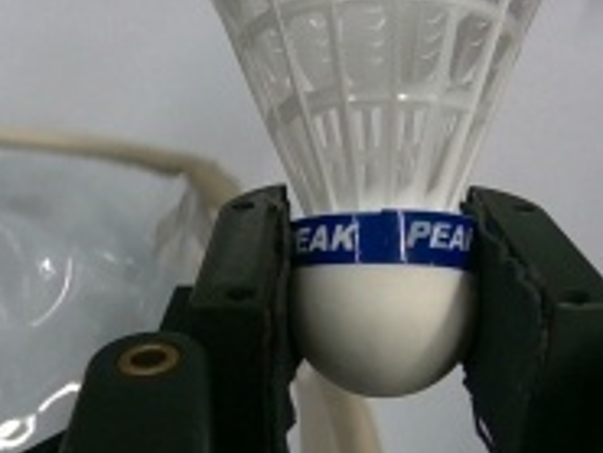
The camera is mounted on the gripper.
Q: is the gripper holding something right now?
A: yes, it's got something held between its jaws.
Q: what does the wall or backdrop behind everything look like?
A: plain, pale grey
Q: Range to the white shuttlecock @ x=379, y=79 in millimetres? Roughly is fine. Just the number.
A: 85
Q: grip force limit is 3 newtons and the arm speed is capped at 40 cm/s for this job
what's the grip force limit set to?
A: 3 newtons
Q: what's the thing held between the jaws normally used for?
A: playing badminton
